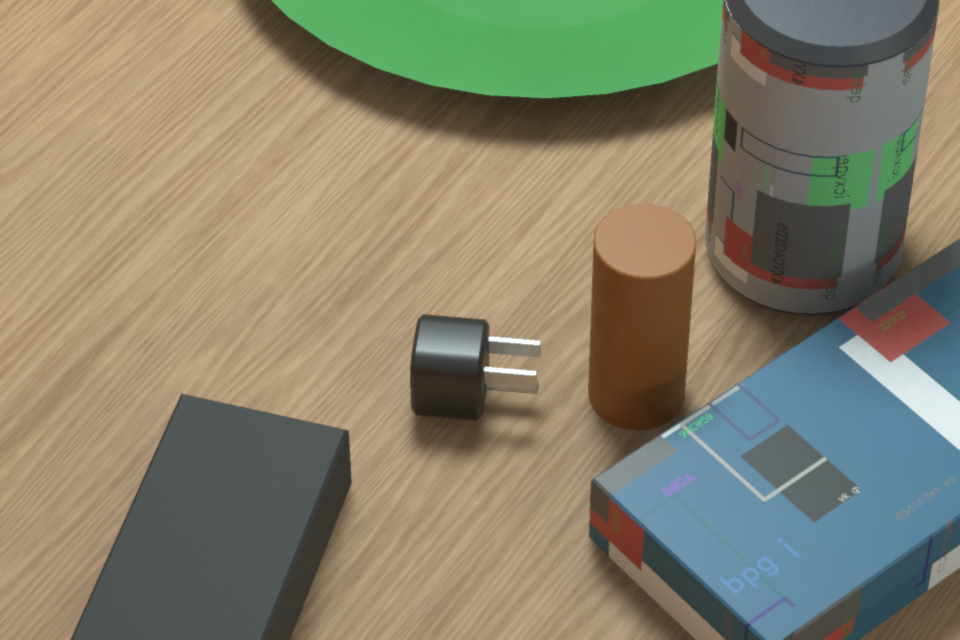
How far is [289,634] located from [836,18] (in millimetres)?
249

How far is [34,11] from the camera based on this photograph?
3.630ft

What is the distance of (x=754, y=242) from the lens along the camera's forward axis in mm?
987

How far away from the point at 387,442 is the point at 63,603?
116mm

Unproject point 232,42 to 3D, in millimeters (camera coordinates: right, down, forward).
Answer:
(-89, -99, 1095)

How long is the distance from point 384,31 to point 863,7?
213 millimetres

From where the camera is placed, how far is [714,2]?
43.02 inches

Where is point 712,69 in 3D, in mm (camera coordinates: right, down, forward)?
(83, -89, 1086)

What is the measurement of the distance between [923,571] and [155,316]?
26.8 cm

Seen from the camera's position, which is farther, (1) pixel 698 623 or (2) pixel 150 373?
(2) pixel 150 373

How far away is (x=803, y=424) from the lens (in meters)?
0.940

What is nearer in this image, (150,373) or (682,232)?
(682,232)

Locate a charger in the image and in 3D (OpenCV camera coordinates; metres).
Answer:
(463,367), at (-0.005, 0.015, 0.959)

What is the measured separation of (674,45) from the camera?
1073 mm

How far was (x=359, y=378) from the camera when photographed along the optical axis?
992 millimetres

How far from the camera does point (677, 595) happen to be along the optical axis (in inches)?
36.14

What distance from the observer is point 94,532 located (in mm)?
951
